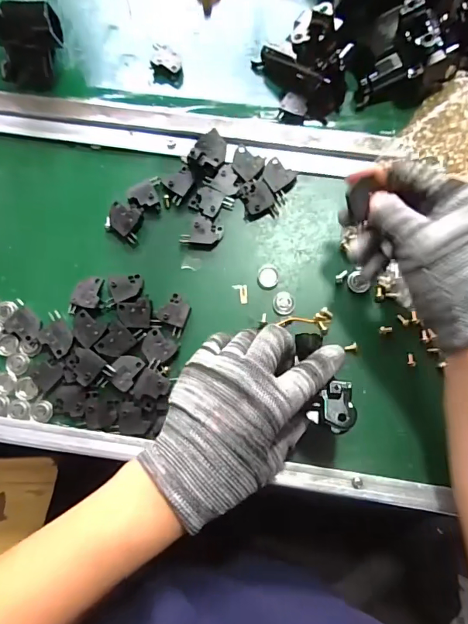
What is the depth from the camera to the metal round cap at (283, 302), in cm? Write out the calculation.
Edges: (283, 291), (283, 316)
Physical span parallel to the image plane ≈ 2.1 cm
Span in pixels = 316 - 291 = 25 px
Focal length ≈ 430 px
Distance from the camera = focal length * physical span / span in pixels = 430 * 2.1 / 25 = 36.1 cm
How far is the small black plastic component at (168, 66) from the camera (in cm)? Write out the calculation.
Edges: (164, 45), (164, 84)
Physical span parallel to the image plane ≈ 3.7 cm
Span in pixels = 84 - 45 = 39 px
Distance from the camera = focal length * physical span / span in pixels = 430 * 3.7 / 39 = 40.8 cm
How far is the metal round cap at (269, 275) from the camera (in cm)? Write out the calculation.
Edges: (267, 264), (267, 290)
Physical span parallel to the image plane ≈ 2.2 cm
Span in pixels = 290 - 264 = 26 px
Distance from the camera = focal length * physical span / span in pixels = 430 * 2.2 / 26 = 36.4 cm
